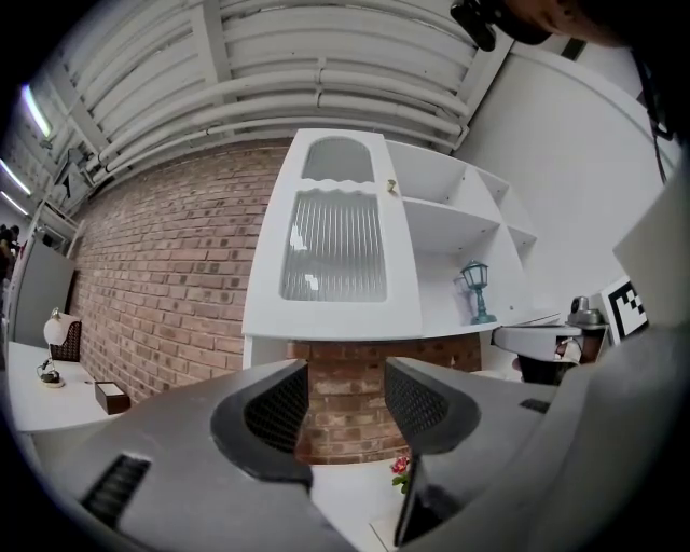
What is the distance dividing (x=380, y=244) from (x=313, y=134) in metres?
0.46

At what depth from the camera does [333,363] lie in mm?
506

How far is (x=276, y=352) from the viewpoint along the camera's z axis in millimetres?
349

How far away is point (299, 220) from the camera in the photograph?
12.29 inches

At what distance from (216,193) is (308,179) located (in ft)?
2.50

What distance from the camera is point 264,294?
0.25m

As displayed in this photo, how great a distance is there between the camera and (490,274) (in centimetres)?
46.3

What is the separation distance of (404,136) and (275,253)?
4.983ft

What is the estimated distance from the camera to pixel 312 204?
0.33 meters

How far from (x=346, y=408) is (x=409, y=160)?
3.094 feet

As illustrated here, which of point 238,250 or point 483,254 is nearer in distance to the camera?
point 483,254

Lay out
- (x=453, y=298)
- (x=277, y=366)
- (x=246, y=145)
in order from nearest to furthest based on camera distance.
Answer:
(x=277, y=366) → (x=453, y=298) → (x=246, y=145)

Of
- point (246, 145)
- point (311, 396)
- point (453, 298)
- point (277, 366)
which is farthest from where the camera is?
point (246, 145)

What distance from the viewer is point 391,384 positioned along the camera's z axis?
98mm

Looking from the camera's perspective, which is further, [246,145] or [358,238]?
[246,145]

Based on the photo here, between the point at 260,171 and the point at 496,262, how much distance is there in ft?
3.94

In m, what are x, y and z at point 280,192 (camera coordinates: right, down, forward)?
(-0.148, -0.185, 0.326)

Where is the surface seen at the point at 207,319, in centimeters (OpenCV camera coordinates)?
(-53.3, 17.0, 49.7)

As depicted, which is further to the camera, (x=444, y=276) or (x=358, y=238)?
(x=444, y=276)

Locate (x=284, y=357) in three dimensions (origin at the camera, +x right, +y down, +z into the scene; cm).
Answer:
(-17.8, 23.1, 41.2)

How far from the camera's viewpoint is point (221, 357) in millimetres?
461

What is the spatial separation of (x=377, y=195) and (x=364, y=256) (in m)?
0.16

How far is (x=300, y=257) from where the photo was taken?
0.935 ft
